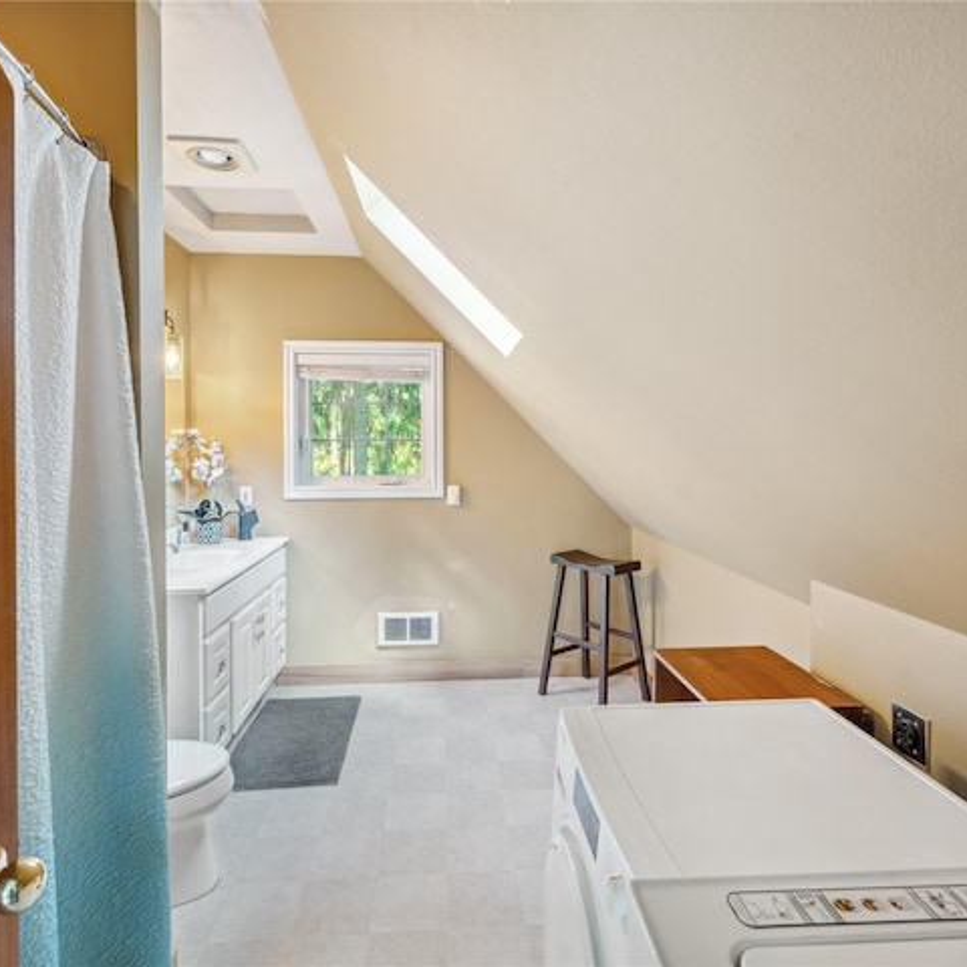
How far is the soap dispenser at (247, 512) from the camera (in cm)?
336.7
